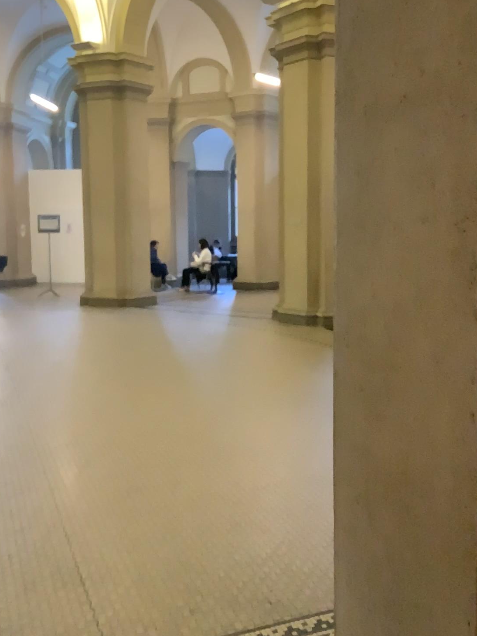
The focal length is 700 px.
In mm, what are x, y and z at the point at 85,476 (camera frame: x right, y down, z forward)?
(-922, 949, 4295)

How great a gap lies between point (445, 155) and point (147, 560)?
8.23ft

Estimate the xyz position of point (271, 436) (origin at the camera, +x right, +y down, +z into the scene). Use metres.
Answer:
(0.24, 0.84, 5.02)

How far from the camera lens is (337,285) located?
1.70 metres

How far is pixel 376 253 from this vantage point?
1531 mm

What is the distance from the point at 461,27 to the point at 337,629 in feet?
4.70

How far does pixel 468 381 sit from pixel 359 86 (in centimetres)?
71

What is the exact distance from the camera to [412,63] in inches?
53.9

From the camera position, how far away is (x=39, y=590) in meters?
2.98

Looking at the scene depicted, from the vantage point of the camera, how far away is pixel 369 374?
1.59m

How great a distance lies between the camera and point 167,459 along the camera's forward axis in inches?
180

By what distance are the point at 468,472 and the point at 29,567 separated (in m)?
2.44

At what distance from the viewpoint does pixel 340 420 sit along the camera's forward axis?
67.7 inches

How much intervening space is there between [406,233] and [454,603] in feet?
2.35

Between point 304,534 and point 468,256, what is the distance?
8.23ft

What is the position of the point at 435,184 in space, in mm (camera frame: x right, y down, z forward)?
(376, -254, 1326)

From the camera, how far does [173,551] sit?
131 inches

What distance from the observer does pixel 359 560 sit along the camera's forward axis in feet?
5.55
